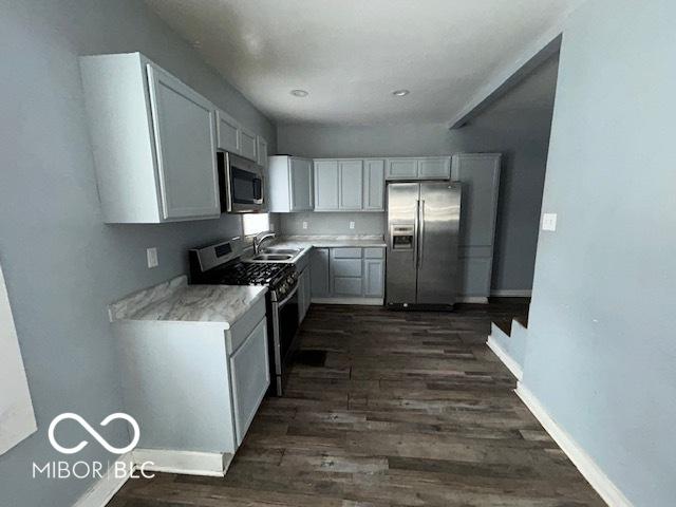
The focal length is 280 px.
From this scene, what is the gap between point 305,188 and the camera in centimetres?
405

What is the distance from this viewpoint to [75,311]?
1.28 metres

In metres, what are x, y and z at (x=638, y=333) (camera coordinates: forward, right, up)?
(1.26, 1.34, -0.36)

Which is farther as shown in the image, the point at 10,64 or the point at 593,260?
the point at 593,260

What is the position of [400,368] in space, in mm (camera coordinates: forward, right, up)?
(2549, 568, -1036)

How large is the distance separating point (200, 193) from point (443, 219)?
9.89 ft

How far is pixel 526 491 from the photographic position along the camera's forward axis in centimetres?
145

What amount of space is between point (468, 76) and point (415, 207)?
1.53 metres

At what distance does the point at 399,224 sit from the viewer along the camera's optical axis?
379 cm

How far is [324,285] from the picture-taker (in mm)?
4090

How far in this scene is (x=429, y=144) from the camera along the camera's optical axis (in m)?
4.29

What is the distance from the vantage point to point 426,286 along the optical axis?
3.88m

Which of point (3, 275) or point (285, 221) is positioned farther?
point (285, 221)

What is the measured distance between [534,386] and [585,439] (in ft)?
1.55

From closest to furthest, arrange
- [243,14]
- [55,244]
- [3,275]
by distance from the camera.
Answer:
[3,275]
[55,244]
[243,14]

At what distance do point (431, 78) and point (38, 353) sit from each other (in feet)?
10.9

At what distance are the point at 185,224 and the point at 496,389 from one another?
2726 mm

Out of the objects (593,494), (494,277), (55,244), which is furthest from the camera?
(494,277)

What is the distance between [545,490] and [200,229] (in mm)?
2733

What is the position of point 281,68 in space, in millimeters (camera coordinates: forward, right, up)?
(2424, -486, 1594)

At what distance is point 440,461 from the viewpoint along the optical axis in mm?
1623

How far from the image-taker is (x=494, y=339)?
9.45 ft

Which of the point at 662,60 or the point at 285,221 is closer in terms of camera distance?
the point at 662,60
